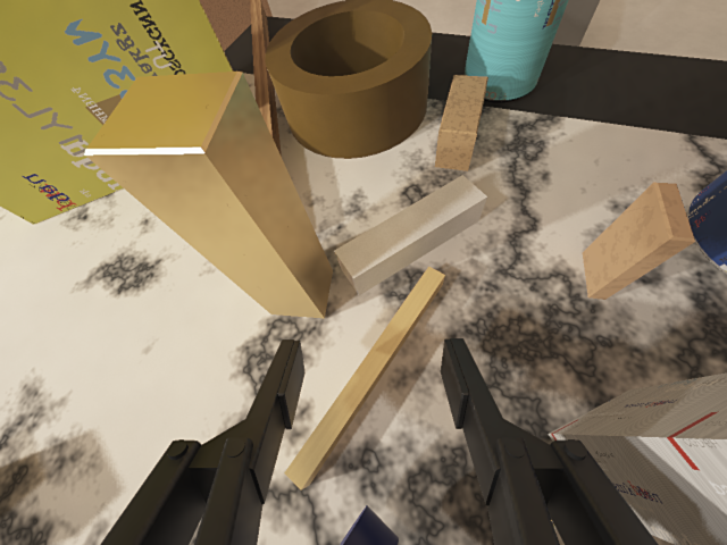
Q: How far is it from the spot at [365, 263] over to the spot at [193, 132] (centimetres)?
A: 9.8
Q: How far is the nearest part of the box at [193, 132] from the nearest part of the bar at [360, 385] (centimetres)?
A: 3.3
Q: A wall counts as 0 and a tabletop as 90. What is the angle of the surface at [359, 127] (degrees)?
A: 0
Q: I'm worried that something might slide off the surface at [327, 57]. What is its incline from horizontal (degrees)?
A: 90
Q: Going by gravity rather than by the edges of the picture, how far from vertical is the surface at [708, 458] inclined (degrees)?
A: 0
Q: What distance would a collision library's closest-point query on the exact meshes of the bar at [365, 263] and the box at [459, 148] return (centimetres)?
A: 2.4
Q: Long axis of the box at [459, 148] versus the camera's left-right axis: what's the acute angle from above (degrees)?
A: 73
